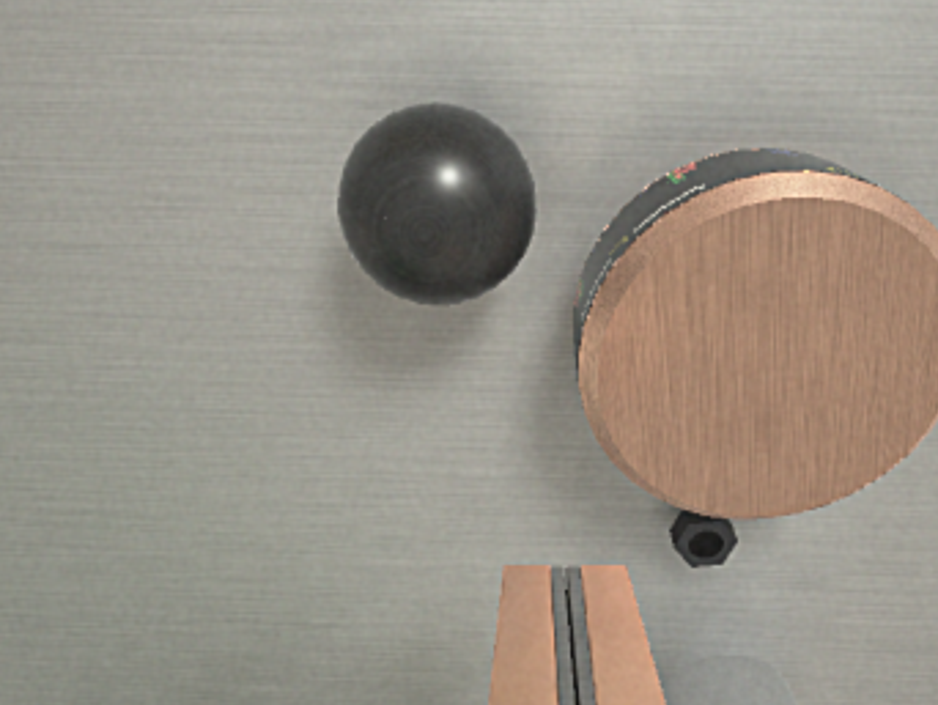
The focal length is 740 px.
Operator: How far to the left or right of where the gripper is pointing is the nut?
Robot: right: 0.048 m
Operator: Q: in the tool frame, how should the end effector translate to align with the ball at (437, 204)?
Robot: left: 0.024 m / up: 0.063 m
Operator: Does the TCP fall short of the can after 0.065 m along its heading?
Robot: nope
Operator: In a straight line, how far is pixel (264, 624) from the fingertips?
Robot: 0.149 m
